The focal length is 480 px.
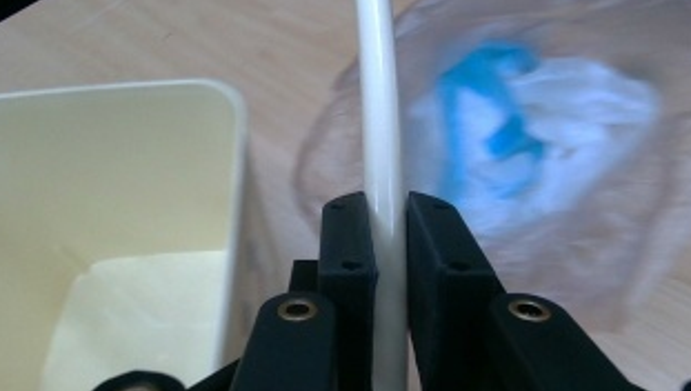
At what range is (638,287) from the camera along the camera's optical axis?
0.295 m

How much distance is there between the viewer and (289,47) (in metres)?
0.449

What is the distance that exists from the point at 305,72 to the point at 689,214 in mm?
310

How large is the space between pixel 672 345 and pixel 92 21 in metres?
0.565

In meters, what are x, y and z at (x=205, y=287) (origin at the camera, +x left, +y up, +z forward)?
(0.092, -0.060, 0.311)

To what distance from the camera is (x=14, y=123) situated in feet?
0.742

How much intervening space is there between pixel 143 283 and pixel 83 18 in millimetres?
334

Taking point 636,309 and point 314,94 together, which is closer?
point 636,309

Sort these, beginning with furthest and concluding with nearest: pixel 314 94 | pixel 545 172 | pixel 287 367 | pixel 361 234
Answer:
pixel 314 94
pixel 545 172
pixel 361 234
pixel 287 367

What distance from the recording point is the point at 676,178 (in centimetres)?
34.0

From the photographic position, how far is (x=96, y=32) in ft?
1.590

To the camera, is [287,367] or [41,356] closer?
[287,367]

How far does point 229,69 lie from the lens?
1.433 feet

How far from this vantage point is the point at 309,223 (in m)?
0.337

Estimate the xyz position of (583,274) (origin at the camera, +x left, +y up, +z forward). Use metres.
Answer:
(-0.149, -0.050, 0.302)

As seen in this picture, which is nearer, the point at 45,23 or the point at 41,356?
the point at 41,356

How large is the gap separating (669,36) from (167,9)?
1.550ft

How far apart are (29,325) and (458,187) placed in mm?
259

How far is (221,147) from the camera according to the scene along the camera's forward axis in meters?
0.243

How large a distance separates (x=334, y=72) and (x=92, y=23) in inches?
10.55

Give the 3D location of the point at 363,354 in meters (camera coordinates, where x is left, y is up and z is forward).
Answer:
(-0.003, -0.027, 0.080)

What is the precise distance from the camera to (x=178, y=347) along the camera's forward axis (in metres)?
0.288

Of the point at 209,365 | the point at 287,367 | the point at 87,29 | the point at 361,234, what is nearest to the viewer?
the point at 287,367
